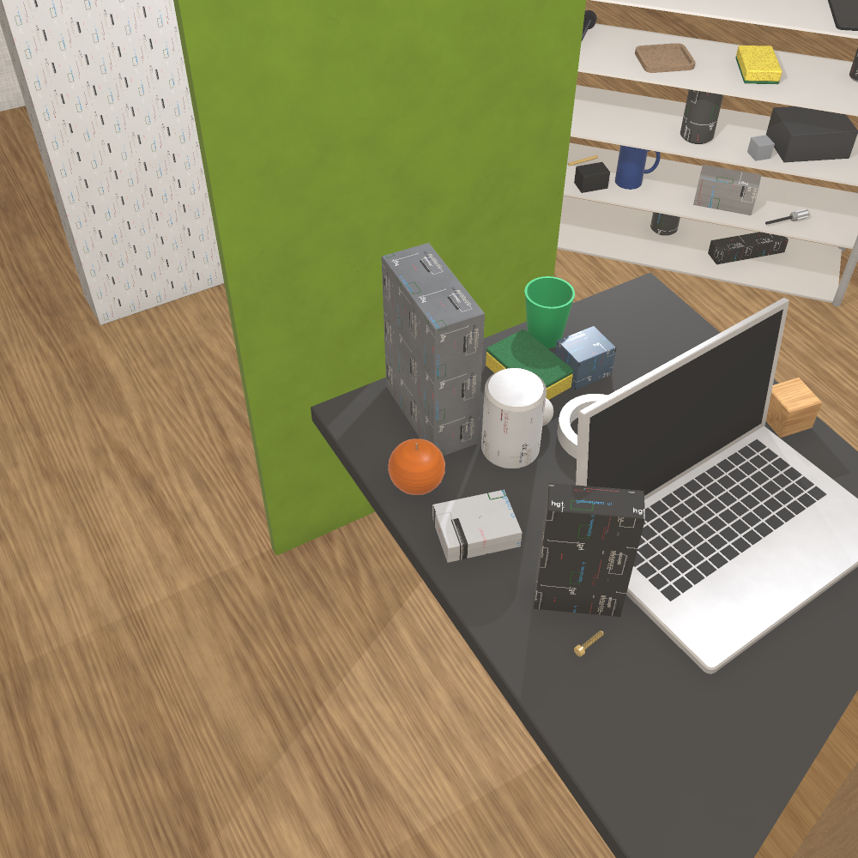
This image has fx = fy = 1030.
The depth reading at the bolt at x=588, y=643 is one hundred eleven centimetres.
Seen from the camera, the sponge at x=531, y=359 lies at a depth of one hundred thirty-eight centimetres.
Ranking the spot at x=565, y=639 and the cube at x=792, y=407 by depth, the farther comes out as the cube at x=792, y=407.
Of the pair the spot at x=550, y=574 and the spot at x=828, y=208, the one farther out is the spot at x=828, y=208.
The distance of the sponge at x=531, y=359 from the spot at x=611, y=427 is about twenty-nine centimetres.
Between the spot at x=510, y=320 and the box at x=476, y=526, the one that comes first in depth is the box at x=476, y=526.
